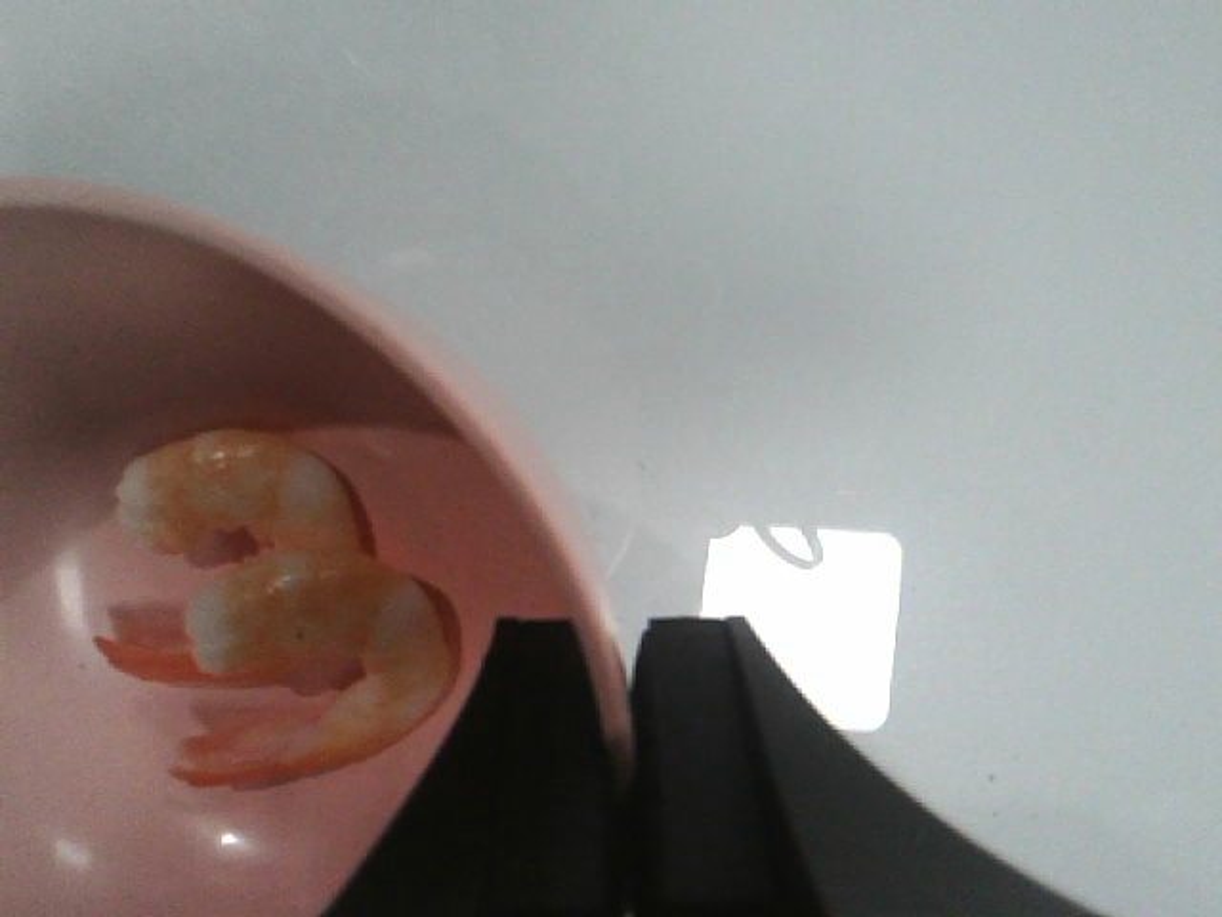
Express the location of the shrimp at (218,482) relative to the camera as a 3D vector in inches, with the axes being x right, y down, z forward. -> (-2.5, 0.3, 6.1)
